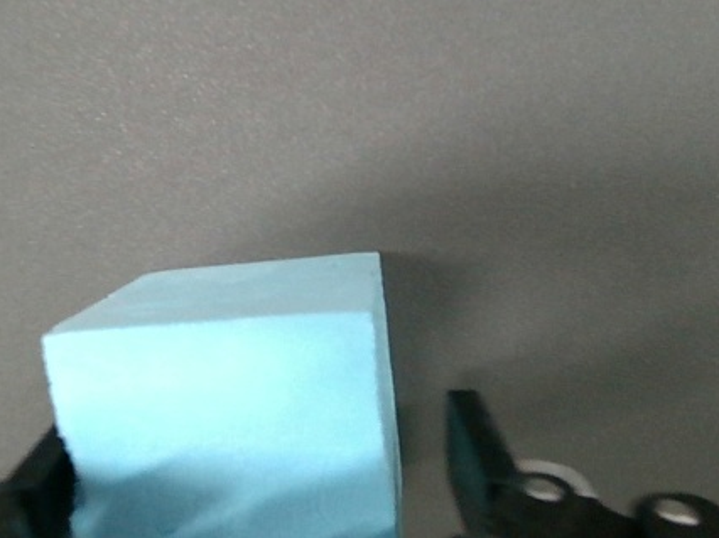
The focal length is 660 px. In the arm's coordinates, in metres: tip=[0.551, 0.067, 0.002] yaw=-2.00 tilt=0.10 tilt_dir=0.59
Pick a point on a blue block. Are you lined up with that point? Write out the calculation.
Blue block: pixel (228, 424)
Where the gripper would land: (281, 441)
Gap right in the picture ≈ -0.001 m
Gap up in the picture ≈ 0.022 m
Picture right, in the arm's axes = (cos(yaw), sin(yaw)) = (cos(-2.00), sin(-2.00)) = (-0.416, -0.909)
Picture up, in the arm's axes = (-sin(yaw), cos(yaw)) = (0.909, -0.416)
Move = gap right × picture right + gap up × picture up = -0.001 × (-0.416, -0.909) + 0.022 × (0.909, -0.416) = (0.020, -0.008) m
Target = tip + move = (0.551, 0.067) + (0.020, -0.008) = (0.571, 0.059) m
Distance to move = √(0.020² + (-0.008)²) = 0.022 m
Lined up (within 0.02 m)? 0.022 ≥ 0.02, so no
